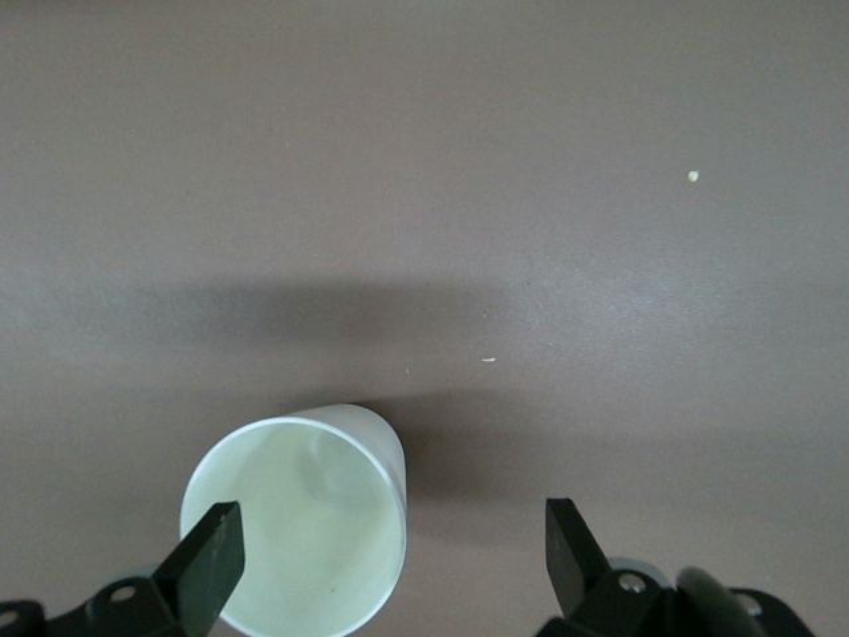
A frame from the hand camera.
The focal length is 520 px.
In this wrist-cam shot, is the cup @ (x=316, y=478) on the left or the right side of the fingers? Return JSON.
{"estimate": "left"}
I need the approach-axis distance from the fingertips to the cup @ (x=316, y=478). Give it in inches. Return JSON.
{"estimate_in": 3.3}
